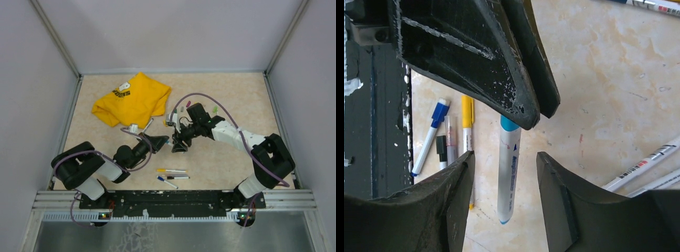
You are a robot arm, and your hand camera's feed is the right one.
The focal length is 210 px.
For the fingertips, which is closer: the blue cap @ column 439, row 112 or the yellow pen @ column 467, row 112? The yellow pen
